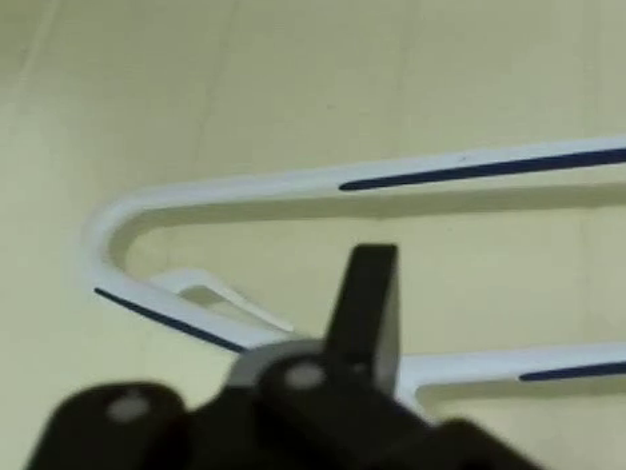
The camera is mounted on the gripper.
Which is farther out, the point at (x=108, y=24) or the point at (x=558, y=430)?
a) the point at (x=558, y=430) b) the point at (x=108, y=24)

b)

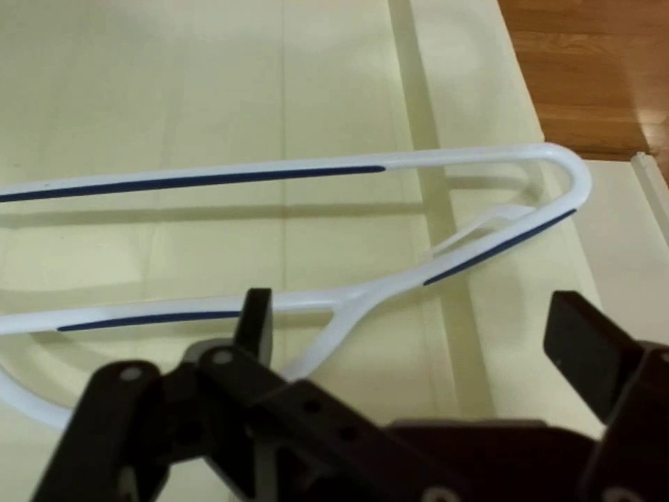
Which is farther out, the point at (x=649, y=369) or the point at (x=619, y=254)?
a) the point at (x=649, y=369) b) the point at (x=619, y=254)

b)

